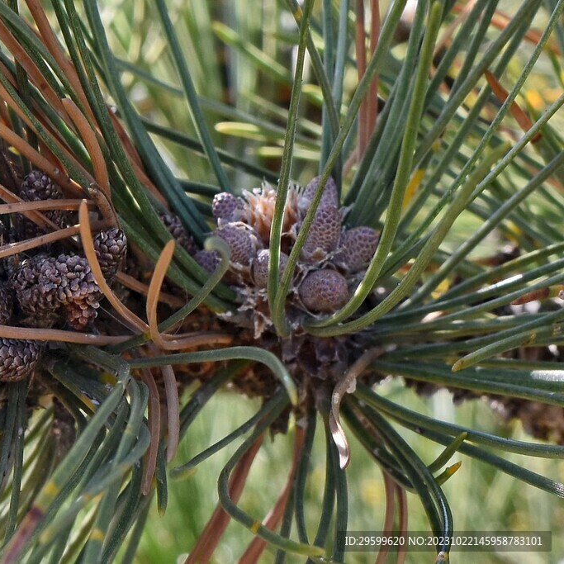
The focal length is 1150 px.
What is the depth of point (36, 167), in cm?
22.3
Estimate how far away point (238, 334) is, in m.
0.243
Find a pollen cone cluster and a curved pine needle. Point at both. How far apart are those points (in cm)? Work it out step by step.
Pollen cone cluster: pixel (308, 283), depth: about 23.1 cm
Curved pine needle: pixel (340, 394), depth: about 22.1 cm
Difference across the image: about 2.2 cm
Depth difference = 23.1 - 22.1 = 1.0 cm
Distance = sqrt(difference across the image^2 + depth difference^2) = sqrt(2.2^2 + 1.0^2) = 2.4 cm
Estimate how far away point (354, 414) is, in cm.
24.9
